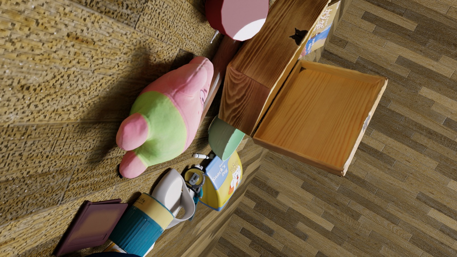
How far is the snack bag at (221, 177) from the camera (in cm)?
107.0
